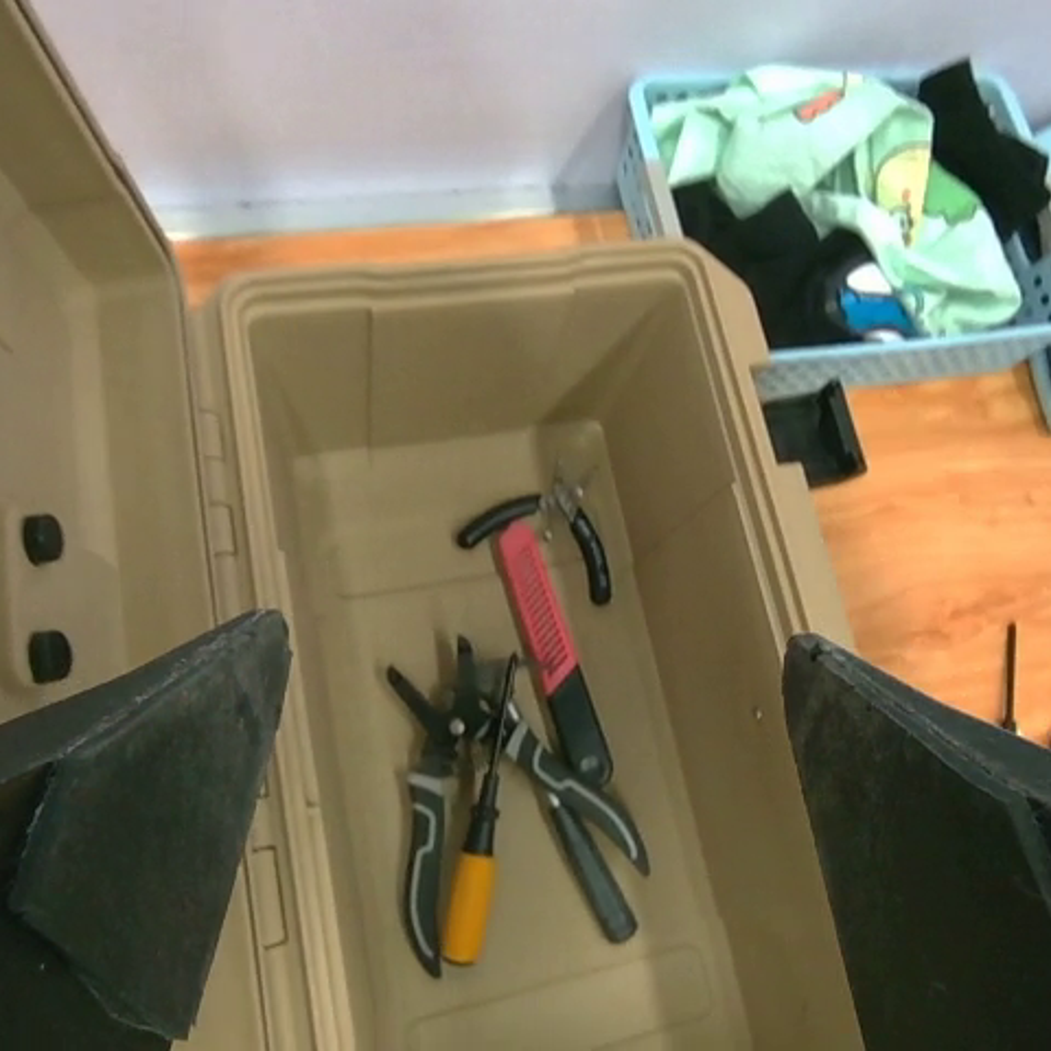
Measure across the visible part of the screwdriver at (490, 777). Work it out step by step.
True size: about 15.9 cm
Edges: (459, 965), (510, 658)
Apparent size = sqrt((510 - 459)^2 + (965 - 658)^2) = 311 px
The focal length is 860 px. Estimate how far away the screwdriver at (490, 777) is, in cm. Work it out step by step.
Distance from the camera = focal length * true size / apparent size = 860 * 15.9 / 311 = 44.0 cm
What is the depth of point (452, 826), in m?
0.467
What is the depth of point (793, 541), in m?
0.368
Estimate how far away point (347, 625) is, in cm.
48.9
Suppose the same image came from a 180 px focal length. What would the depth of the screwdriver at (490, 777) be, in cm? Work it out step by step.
Distance from the camera = focal length * true size / apparent size = 180 * 15.9 / 311 = 9.2 cm
